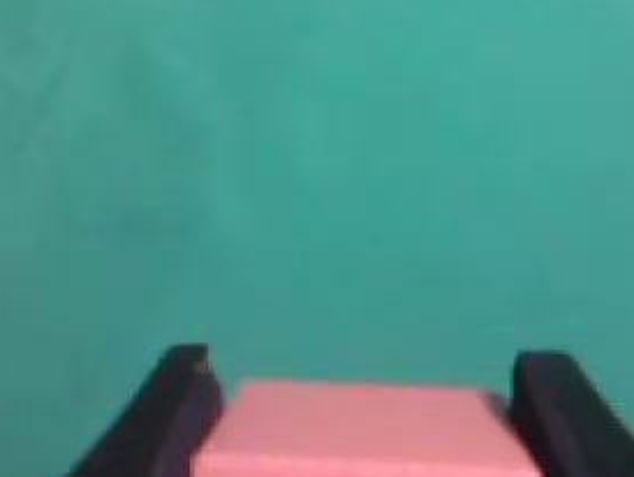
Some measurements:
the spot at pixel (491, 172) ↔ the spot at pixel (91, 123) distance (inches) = 4.7
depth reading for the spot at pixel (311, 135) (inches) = 12.1
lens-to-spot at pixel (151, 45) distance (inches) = 12.7
